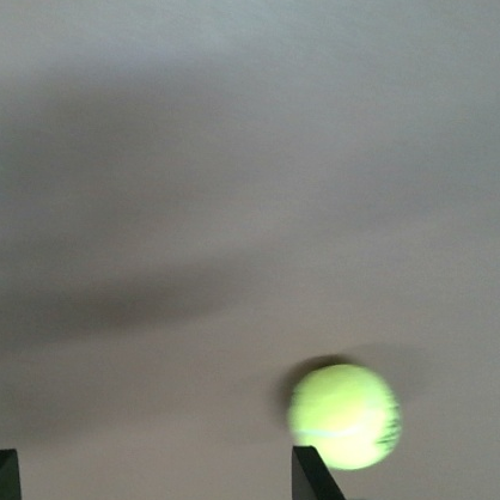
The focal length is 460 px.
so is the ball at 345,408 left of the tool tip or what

No

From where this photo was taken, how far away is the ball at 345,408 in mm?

About 292 mm

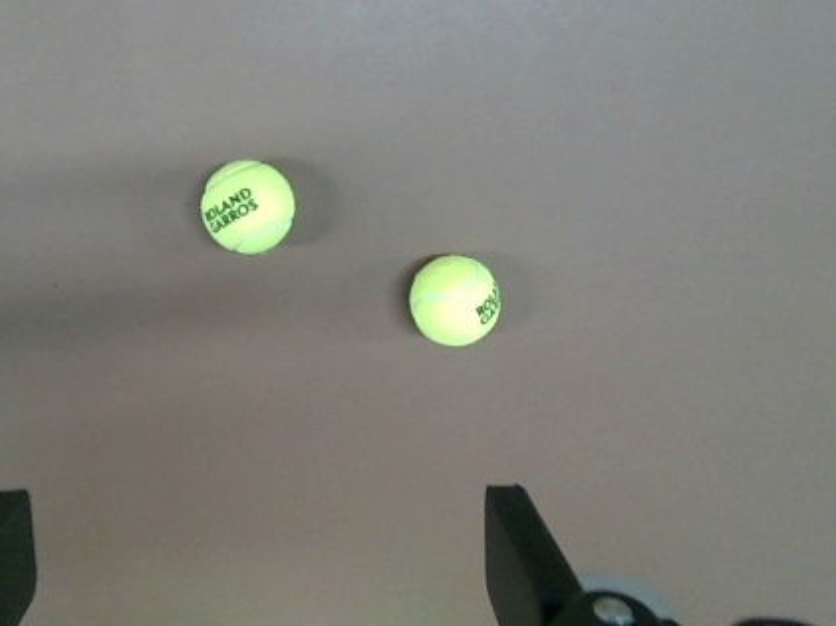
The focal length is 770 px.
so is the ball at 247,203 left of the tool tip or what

Yes

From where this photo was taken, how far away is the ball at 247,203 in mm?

About 554 mm

